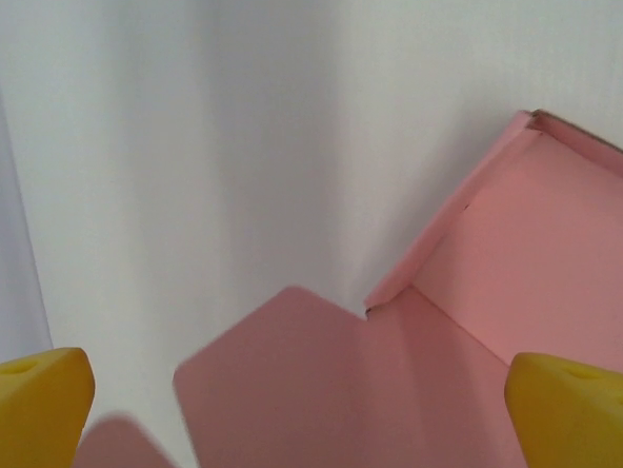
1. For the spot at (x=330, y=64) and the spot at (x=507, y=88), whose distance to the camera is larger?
The spot at (x=330, y=64)
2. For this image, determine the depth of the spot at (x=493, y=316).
20.1 cm
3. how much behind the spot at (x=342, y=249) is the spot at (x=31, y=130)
13.6 cm
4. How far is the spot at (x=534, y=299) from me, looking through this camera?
18.9 cm
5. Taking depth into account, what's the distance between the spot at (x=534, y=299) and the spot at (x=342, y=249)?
9.8 cm
